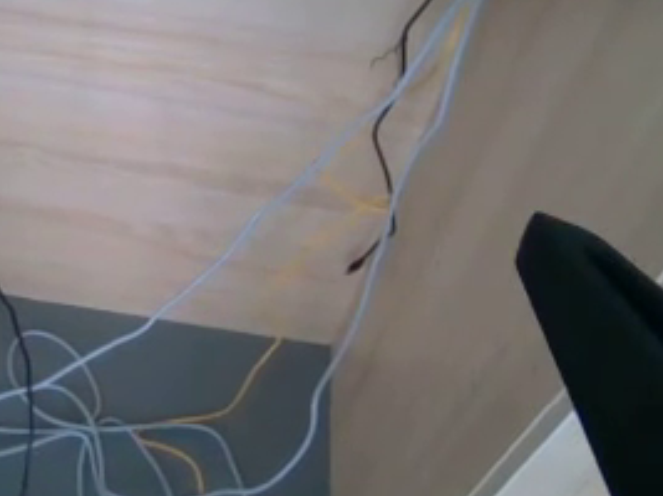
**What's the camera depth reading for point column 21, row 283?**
about 43.5 inches

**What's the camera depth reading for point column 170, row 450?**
about 41.1 inches

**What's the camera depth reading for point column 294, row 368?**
about 46.0 inches

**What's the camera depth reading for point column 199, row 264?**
about 42.8 inches

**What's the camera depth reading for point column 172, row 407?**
about 42.7 inches

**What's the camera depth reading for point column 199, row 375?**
about 44.3 inches

